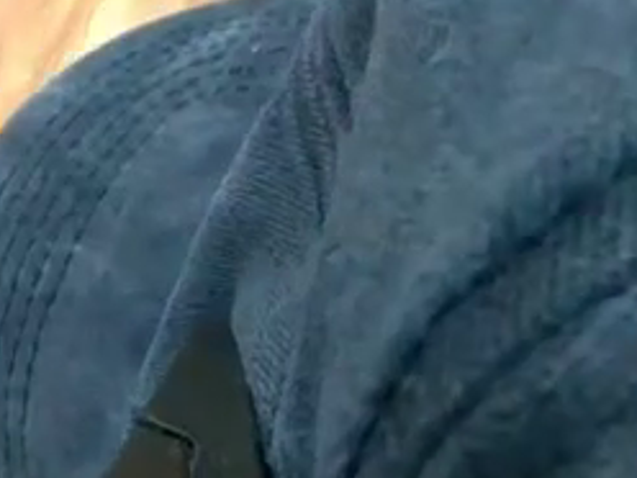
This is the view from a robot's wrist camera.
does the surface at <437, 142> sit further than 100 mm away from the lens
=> no
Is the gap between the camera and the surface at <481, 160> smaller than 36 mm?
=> no
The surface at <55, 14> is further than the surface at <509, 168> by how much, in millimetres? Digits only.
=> 334
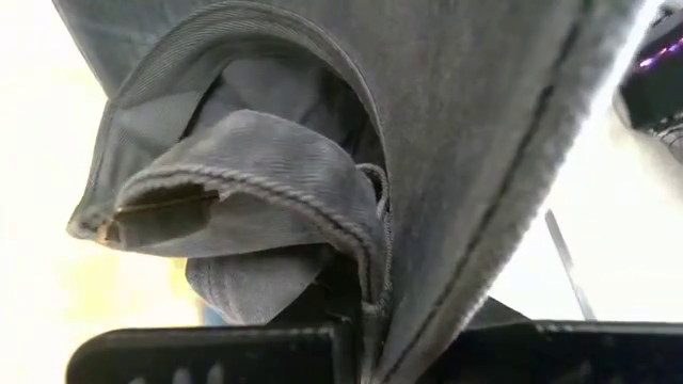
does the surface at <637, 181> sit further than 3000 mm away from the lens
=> no
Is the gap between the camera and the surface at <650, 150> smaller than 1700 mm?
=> no
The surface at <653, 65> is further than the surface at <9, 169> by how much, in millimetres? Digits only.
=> 1834
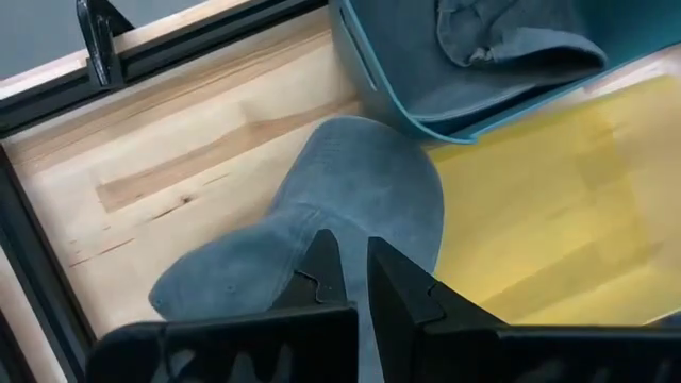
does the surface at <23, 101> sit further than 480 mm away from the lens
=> no
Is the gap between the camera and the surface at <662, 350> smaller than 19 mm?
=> no
